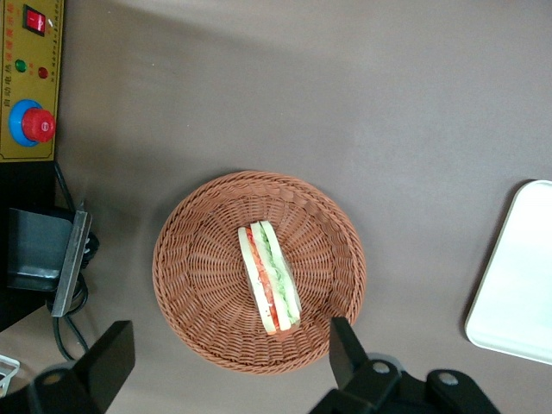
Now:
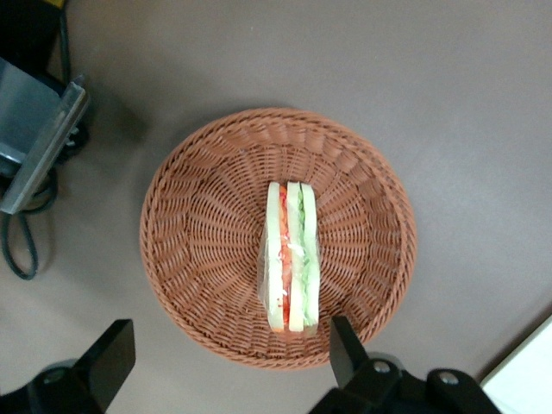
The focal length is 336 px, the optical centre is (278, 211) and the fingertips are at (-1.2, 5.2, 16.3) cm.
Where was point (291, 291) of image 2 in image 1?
[275, 302]
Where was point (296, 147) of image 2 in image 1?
[248, 196]
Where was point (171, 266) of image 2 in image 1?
[189, 317]
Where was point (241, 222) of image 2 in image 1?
[229, 264]
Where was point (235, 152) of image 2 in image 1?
[206, 215]
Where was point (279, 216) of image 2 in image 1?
[250, 251]
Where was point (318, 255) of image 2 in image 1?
[288, 269]
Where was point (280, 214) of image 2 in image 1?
[251, 249]
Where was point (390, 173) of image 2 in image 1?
[317, 193]
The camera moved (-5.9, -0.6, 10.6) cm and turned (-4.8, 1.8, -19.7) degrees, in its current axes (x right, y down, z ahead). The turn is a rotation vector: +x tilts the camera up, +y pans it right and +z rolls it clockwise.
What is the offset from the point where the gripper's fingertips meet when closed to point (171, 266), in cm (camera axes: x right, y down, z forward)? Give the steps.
Same point in image 1: (189, 317)
Lens distortion: small
With the camera's turn undone = (189, 317) rotated by (4.8, -1.8, 19.7) degrees = (154, 251)
Parallax in x = 154 - 171 = -17 px
Pixels from centre = 154 - 278 = -124 px
Depth = (focal length * move right - pixels from centre * move ahead) / parallax = (336 * (-5.9) - (-124) * 10.6) / (-17) = (-1982.4 - (-1314.4)) / (-17) = -668 / (-17) = 39.3 cm
Right of the camera = (x - centre x) * depth / focal length = (171 - 278) * 39.3 / 336 = -12.5 cm
Down from the camera = (y - centre y) * depth / focal length = (266 - 211) * 39.3 / 336 = 6.4 cm
From the fingertips = (right, down, depth) - fingertips = (-12.5, 6.4, 39.3) - (-1.2, 5.2, 16.3) = (-11.3, 1.2, 23.0) cm
If I closed now, would that point be between the fingertips? no
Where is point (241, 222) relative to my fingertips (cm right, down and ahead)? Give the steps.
Same point in image 1: (229, 264)
Lens distortion: small
With the camera's turn undone = (229, 264) rotated by (4.8, -1.8, 19.7) degrees = (209, 215)
Parallax in x = 209 - 241 = -32 px
Pixels from centre = 209 - 278 = -69 px
Depth = (focal length * move right - pixels from centre * move ahead) / parallax = (336 * (-5.9) - (-69) * 10.6) / (-32) = (-1982.4 - (-731.4)) / (-32) = -1251 / (-32) = 39.1 cm
Right of the camera = (x - centre x) * depth / focal length = (241 - 278) * 39.1 / 336 = -4.3 cm
Down from the camera = (y - centre y) * depth / focal length = (222 - 211) * 39.1 / 336 = 1.3 cm
From the fingertips = (right, down, depth) - fingertips = (-4.3, 1.3, 39.1) - (-1.2, 5.2, 16.3) = (-3.1, -3.9, 22.8) cm
If I closed now, would that point be between the fingertips? no
